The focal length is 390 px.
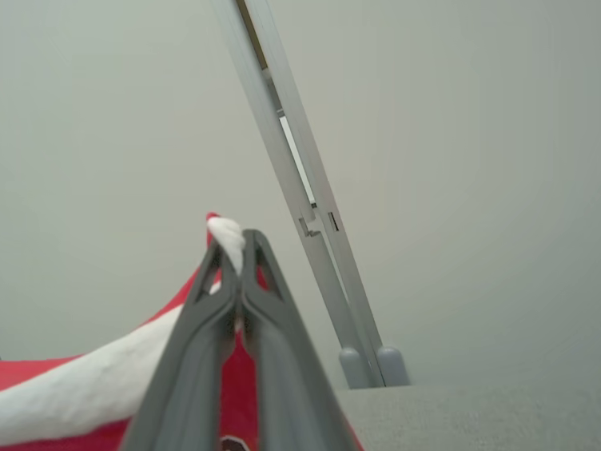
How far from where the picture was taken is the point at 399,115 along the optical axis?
61.4 centimetres

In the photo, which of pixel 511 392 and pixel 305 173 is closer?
pixel 511 392

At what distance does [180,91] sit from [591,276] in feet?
2.249

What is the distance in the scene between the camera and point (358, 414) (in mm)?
444

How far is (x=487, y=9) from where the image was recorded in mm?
555

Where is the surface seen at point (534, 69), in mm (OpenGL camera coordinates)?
(303, 205, -566)

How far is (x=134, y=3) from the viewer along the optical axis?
62.3 cm

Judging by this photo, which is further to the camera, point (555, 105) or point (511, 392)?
point (555, 105)

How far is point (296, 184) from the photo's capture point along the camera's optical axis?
0.680 metres

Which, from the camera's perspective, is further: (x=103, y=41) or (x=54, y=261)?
(x=54, y=261)

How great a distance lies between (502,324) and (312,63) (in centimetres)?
49.8

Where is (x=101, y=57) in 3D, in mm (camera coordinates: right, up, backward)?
(-366, 312, -665)

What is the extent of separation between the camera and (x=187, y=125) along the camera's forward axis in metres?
0.680

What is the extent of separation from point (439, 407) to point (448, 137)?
1.203 feet

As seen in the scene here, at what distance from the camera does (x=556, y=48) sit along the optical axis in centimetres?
55.4

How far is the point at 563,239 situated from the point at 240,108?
0.512 m

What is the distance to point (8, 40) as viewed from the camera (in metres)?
0.683

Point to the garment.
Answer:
[33, 405]
